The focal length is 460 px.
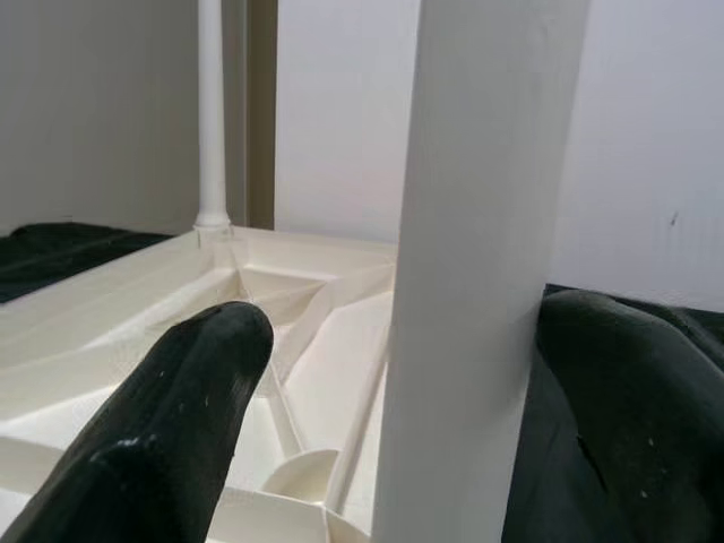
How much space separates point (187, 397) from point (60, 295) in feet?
1.252

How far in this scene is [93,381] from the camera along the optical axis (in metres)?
0.309

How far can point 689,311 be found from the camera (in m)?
0.539

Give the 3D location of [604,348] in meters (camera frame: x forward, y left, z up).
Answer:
(0.075, -0.040, -0.014)

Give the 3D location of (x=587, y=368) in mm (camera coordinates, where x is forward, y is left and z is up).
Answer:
(79, -39, -18)

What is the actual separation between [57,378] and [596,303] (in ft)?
1.081

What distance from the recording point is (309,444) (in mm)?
238

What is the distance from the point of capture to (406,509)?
9.5 centimetres

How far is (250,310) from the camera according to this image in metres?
0.094

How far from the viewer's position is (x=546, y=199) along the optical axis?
0.267 feet

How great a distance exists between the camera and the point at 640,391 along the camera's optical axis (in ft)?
0.216

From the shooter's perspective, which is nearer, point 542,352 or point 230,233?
point 542,352

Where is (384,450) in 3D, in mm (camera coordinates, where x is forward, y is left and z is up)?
(99, -5, -40)

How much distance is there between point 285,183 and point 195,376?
601 millimetres

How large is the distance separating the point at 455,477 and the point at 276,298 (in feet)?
1.093

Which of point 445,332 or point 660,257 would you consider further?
point 660,257

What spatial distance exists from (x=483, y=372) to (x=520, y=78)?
5.1cm

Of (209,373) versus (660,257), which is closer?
(209,373)

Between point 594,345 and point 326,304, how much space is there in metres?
0.369

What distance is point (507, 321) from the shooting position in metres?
0.084

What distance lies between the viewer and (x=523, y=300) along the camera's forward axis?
8.5 cm
